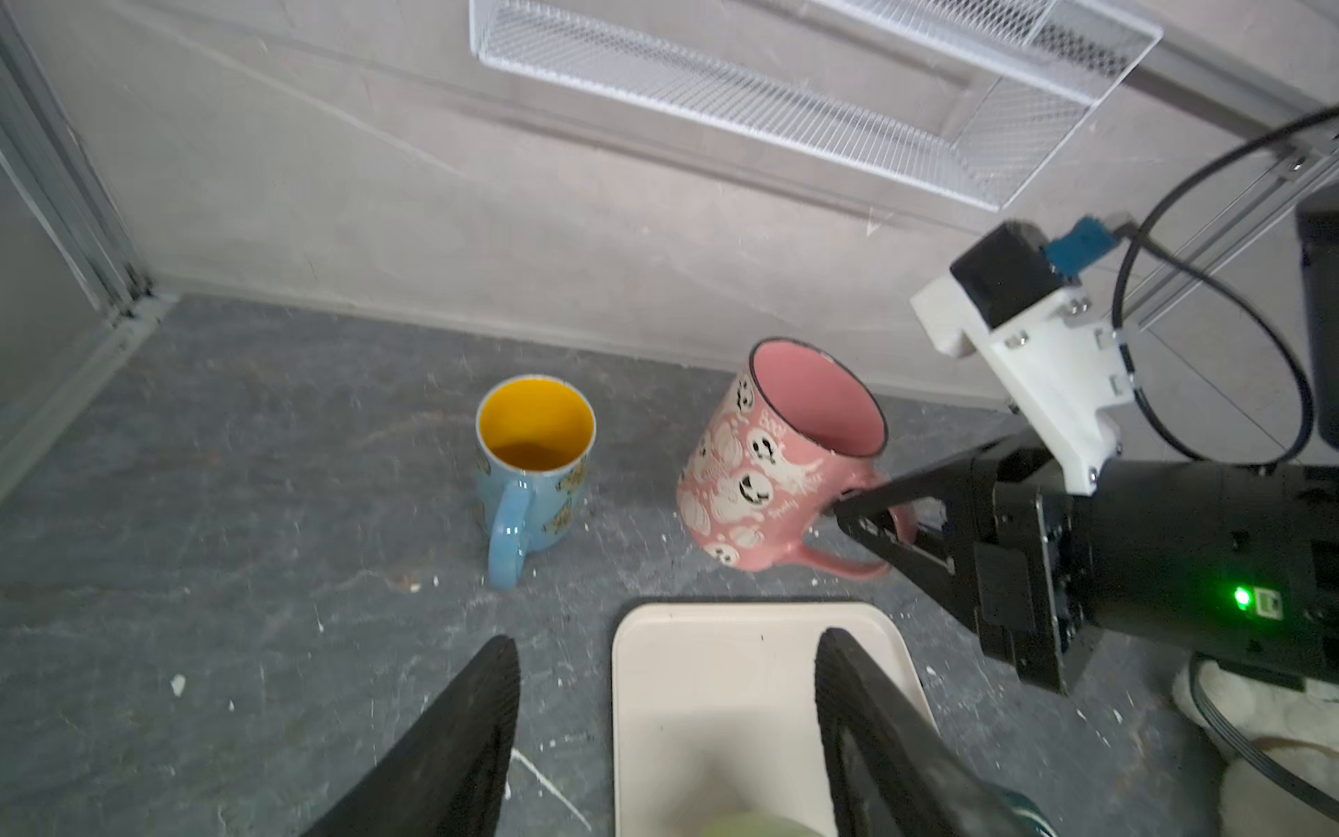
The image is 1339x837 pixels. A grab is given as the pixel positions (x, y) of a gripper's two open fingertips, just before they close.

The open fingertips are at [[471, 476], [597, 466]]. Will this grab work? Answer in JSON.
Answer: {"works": true}

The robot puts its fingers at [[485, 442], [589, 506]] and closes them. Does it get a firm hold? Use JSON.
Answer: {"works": false, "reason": "finger_hits_object"}

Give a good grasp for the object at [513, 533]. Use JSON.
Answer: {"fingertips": [[474, 481], [597, 461]]}

